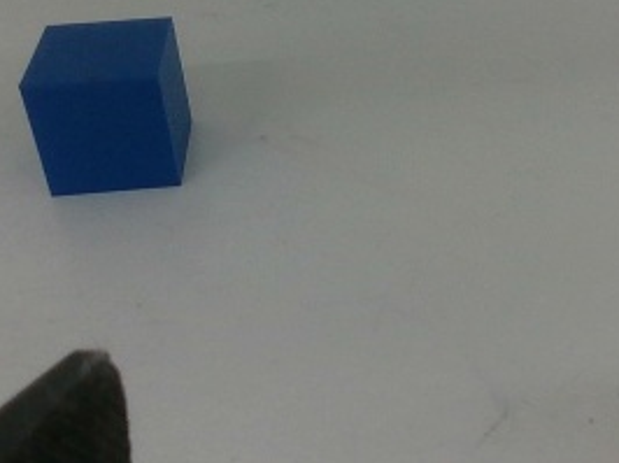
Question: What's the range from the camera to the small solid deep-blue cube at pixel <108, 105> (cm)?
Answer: ~39.2 centimetres

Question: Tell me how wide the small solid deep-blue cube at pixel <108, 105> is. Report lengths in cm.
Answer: ~6.1 centimetres

